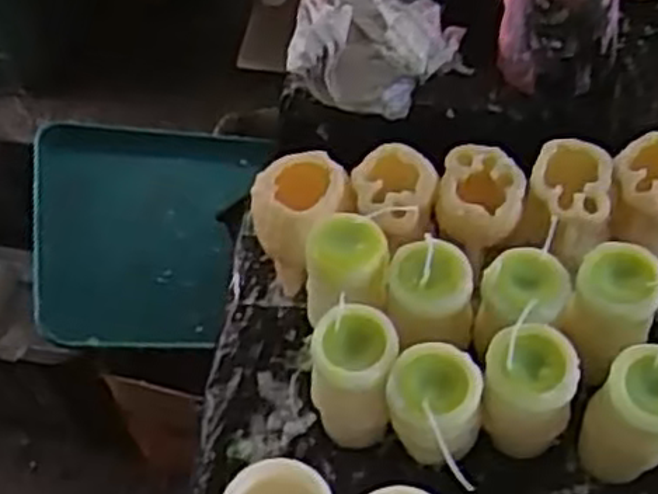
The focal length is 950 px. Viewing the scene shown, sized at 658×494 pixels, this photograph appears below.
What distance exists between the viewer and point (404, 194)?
66.1 centimetres

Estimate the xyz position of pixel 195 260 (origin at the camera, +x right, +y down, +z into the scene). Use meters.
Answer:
(-0.179, 0.018, 1.286)

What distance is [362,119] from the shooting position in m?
0.835

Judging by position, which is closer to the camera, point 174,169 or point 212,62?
point 174,169

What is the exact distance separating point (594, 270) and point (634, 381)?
78 millimetres

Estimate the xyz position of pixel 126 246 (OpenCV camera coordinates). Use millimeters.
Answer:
(-270, -1, 1285)

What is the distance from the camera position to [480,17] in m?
0.810

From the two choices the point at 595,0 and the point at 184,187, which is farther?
the point at 184,187

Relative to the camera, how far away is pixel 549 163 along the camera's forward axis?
0.666m

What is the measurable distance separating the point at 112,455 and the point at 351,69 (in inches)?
33.53

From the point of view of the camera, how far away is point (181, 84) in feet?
6.464

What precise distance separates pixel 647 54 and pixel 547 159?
0.782 ft

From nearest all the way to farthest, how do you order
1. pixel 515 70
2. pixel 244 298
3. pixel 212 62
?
pixel 244 298 < pixel 515 70 < pixel 212 62

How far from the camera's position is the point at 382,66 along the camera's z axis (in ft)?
2.661

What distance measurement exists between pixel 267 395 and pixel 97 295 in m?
0.622

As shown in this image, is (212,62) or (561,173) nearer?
(561,173)

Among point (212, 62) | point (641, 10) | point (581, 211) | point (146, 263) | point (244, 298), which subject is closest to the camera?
point (581, 211)

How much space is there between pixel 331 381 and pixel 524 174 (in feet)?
0.696

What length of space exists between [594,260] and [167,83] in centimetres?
151.4

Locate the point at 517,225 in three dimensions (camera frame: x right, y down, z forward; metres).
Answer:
(0.132, -0.015, 0.666)

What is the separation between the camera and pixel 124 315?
121.3 centimetres

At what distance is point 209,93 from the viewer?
6.322ft

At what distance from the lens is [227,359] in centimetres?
68.2
